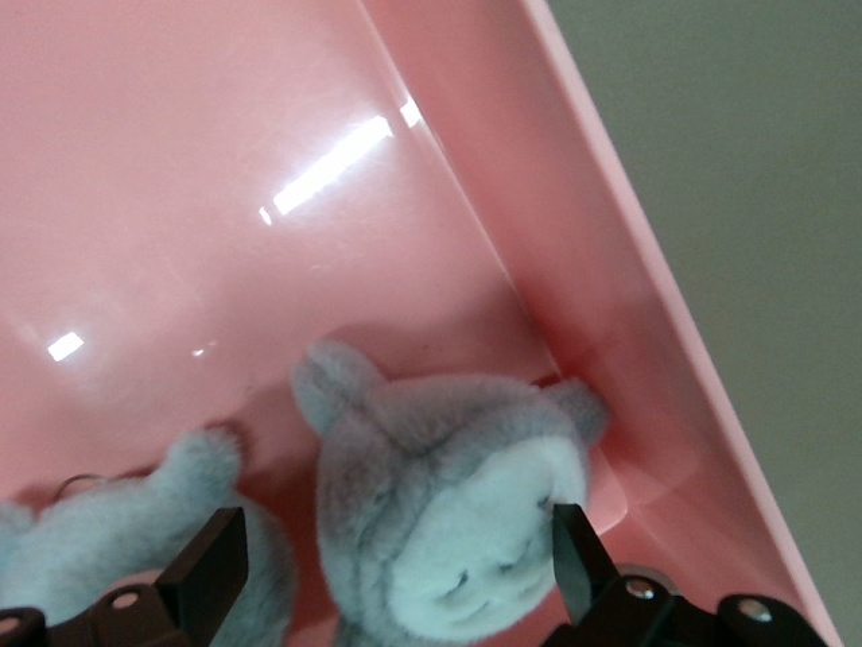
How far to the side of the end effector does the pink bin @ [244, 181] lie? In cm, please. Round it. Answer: left by 5 centimeters
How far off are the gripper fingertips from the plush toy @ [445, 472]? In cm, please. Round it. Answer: approx. 4 centimeters
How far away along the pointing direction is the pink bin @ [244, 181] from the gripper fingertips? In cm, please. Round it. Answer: approx. 3 centimeters
